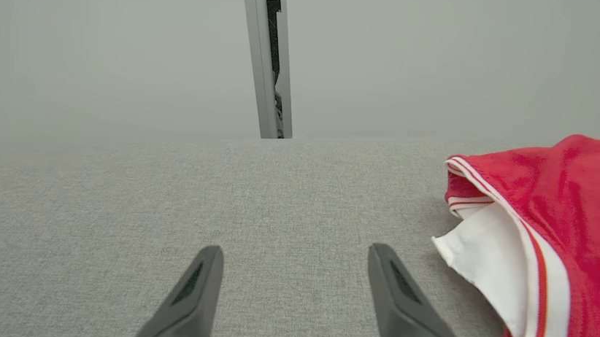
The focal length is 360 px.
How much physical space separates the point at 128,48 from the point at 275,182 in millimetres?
435

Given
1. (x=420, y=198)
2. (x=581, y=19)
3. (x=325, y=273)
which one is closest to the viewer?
(x=325, y=273)

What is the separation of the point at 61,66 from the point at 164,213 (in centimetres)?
50.3

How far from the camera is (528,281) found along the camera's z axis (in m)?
0.172

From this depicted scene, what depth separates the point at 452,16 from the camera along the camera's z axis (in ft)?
1.818

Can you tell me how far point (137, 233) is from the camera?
0.259m

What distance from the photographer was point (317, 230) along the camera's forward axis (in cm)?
25.8

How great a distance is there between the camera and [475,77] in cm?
59.7

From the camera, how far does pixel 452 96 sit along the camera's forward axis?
2.020 feet

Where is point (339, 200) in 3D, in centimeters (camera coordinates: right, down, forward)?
(3.1, 2.7, 29.3)

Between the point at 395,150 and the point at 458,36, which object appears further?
the point at 458,36

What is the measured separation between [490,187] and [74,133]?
2.375 ft

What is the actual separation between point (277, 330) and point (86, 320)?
0.362ft

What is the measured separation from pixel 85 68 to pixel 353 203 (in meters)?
0.565

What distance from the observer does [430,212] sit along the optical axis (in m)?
0.278

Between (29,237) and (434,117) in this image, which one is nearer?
(29,237)

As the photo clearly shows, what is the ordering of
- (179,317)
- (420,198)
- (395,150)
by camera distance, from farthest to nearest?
1. (395,150)
2. (420,198)
3. (179,317)

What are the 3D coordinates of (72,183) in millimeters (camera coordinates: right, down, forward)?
(-218, 15, 333)

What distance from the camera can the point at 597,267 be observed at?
0.175 m

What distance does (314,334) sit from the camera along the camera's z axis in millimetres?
185

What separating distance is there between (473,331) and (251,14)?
0.522m

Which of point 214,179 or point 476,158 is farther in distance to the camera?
point 214,179

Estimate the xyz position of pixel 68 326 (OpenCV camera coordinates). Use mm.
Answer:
(-131, 89, 190)
